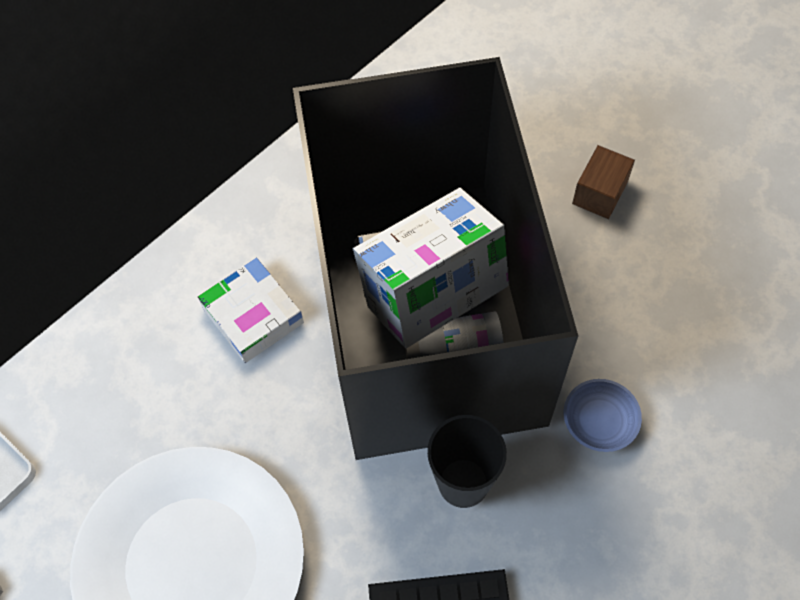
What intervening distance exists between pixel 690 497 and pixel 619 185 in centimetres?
34.3

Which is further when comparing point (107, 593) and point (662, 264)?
point (662, 264)

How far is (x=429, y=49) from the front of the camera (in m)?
1.239

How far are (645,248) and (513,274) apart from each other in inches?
6.59

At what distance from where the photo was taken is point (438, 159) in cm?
107.5

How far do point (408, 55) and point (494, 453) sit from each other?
0.547 meters

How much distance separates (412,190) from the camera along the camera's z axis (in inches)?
44.12

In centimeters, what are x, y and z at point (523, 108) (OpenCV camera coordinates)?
(14.9, -23.1, 119.4)

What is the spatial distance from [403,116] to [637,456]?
1.361 feet

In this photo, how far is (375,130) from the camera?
3.315 ft

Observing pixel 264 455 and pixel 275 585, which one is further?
pixel 264 455

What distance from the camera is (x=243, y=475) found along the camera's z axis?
977 millimetres

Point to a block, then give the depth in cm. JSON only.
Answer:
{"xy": [603, 181], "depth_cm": 109.0}

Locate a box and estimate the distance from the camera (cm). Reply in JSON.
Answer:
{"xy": [433, 266], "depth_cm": 85.3}

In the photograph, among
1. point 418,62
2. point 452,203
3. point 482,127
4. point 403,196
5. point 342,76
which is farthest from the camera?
point 342,76

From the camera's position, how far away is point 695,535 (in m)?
0.957

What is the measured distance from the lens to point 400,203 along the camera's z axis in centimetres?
113.3

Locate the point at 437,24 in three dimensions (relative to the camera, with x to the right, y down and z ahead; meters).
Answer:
(0.048, -0.350, 1.257)

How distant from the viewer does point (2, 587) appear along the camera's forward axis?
0.950 metres
